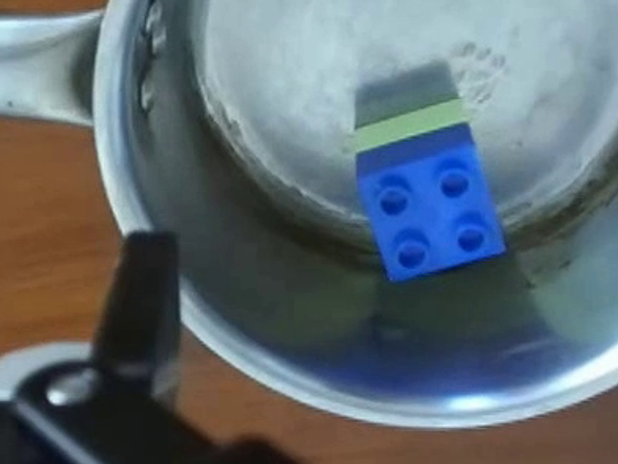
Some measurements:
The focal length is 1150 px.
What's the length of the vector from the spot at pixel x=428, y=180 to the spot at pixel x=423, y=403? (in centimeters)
5.4 cm
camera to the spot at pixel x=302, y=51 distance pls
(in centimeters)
31.2 cm
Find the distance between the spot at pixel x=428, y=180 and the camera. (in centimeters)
28.9 cm
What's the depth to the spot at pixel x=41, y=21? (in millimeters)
241 mm
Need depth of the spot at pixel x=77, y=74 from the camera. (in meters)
0.249 m
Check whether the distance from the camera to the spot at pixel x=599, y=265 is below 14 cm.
No
